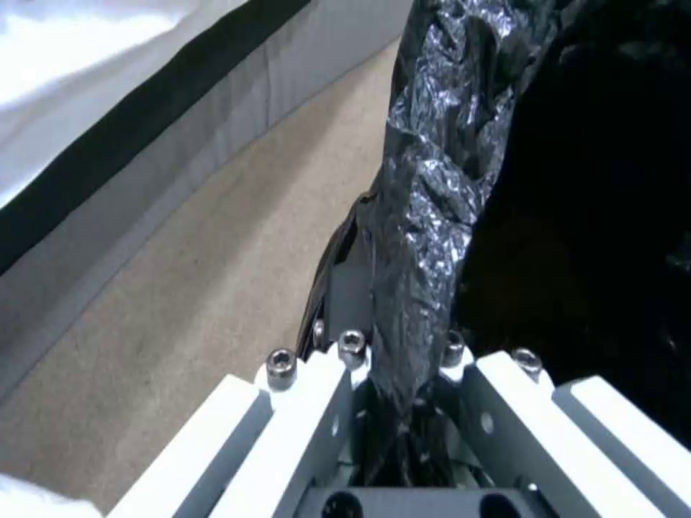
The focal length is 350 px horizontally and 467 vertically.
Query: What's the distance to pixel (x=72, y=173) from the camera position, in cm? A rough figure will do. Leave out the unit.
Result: 34
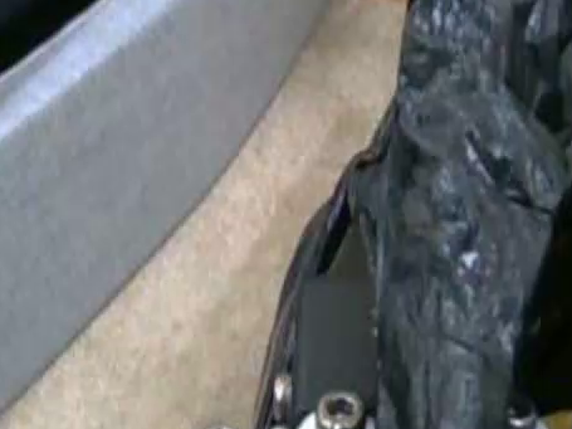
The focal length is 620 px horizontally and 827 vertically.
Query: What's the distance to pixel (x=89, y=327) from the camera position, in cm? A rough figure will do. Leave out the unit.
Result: 58
